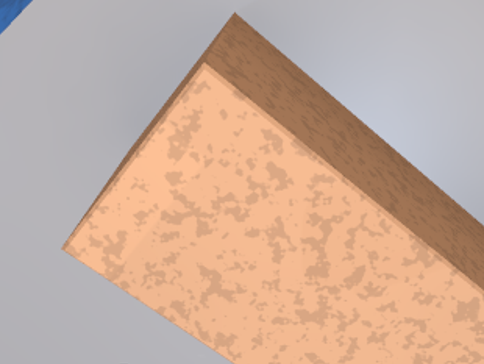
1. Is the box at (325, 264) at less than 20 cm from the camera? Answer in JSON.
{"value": true}
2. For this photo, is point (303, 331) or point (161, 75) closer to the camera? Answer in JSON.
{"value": "point (303, 331)"}
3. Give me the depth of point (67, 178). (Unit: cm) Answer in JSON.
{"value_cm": 20.5}
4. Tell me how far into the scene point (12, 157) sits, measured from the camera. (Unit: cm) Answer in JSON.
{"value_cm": 20.3}
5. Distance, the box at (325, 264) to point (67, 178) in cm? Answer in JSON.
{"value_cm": 10.1}
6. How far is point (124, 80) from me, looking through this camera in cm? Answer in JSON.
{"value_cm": 19.1}
